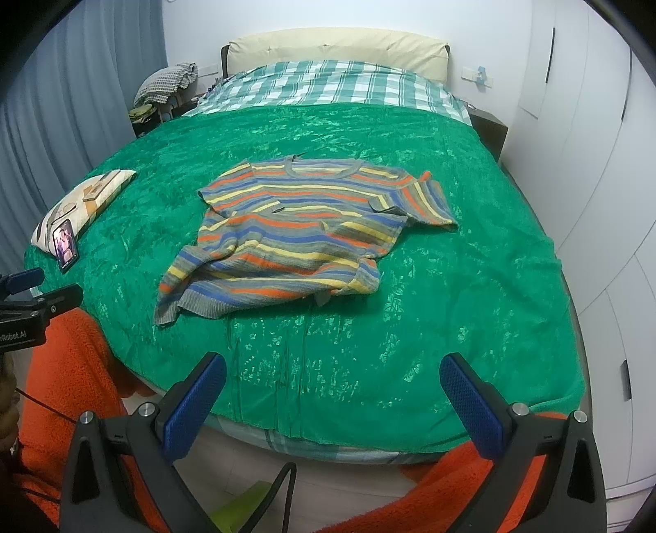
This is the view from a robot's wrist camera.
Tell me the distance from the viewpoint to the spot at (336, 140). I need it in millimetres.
638mm
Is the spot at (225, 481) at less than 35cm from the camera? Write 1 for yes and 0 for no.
0
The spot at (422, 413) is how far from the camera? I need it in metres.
0.242m
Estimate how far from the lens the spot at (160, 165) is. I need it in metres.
0.620m
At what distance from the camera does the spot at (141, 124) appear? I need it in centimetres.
135.9cm
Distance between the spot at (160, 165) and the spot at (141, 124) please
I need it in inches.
62.2in
